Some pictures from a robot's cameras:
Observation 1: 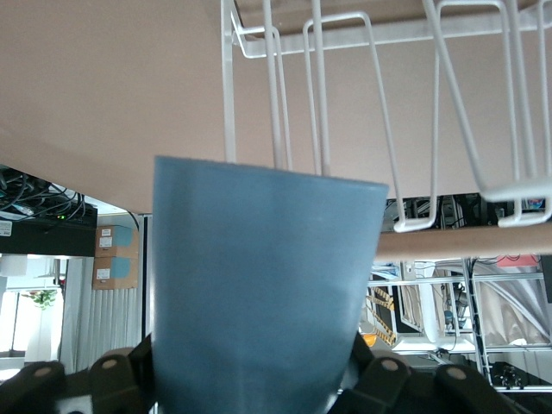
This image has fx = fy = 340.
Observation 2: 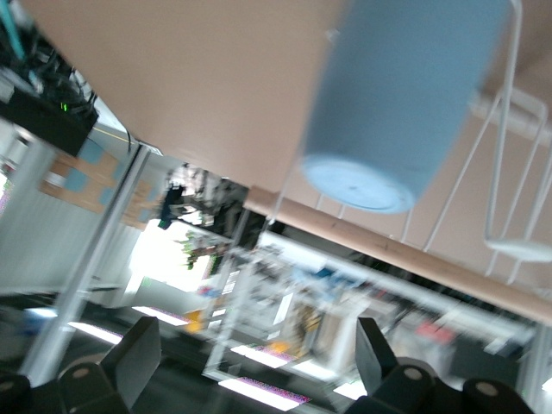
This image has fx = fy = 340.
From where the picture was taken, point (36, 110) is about 0.680 metres away.
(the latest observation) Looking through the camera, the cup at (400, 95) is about 0.118 metres away.
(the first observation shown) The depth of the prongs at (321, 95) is 0.322 metres.
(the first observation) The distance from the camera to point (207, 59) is 0.280 metres.
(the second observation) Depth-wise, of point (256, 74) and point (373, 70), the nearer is point (373, 70).
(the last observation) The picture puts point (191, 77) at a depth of 0.447 metres.
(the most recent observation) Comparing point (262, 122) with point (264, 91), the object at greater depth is point (262, 122).
